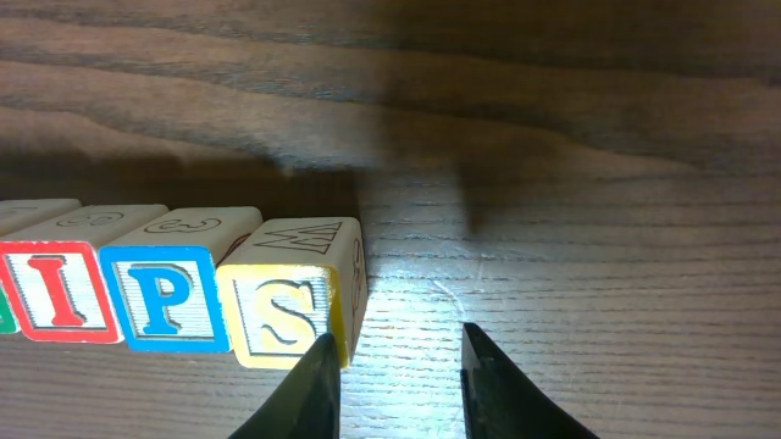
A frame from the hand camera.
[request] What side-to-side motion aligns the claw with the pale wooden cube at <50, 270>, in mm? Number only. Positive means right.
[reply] -84
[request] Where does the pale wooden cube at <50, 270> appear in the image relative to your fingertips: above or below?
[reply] above
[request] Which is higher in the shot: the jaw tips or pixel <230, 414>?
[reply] the jaw tips
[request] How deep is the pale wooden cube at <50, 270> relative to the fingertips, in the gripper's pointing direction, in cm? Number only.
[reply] 1.1
